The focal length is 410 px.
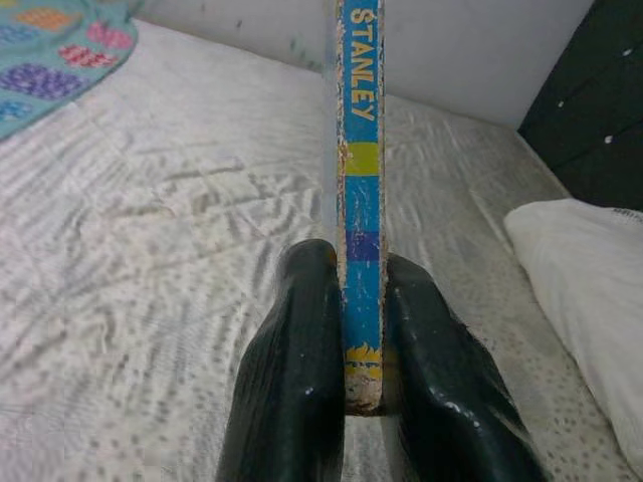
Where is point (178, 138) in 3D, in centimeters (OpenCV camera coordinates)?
(-28.7, -20.2, 79.4)

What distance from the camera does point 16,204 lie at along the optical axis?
54.8cm

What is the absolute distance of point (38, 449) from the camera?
13.55 inches

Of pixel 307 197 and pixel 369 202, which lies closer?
pixel 369 202

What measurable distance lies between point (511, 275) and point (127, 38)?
3.741ft

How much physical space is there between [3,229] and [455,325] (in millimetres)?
617

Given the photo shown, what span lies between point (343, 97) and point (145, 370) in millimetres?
420

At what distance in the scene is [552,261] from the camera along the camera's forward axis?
699 millimetres

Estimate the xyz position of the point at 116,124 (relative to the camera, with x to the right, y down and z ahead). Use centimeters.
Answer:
(-39.9, -22.4, 77.2)

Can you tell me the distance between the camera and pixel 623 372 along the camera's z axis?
20.36 inches

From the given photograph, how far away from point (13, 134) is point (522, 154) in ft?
4.221

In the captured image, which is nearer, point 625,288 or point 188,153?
point 625,288

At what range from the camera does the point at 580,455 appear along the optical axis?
0.488 meters

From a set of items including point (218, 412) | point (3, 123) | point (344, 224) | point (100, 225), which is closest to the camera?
point (344, 224)

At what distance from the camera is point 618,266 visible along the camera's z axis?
0.621 m

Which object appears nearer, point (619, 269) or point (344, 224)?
point (344, 224)

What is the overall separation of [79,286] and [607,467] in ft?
2.180

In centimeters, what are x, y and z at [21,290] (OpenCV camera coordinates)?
(-33.9, 5.6, 45.2)

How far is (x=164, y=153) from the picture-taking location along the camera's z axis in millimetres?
741

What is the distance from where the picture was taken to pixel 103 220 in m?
0.569

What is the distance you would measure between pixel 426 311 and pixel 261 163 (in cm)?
76.7

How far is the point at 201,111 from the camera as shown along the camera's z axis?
2.977 feet

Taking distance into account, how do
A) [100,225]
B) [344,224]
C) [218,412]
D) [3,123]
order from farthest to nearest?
[3,123] → [100,225] → [218,412] → [344,224]
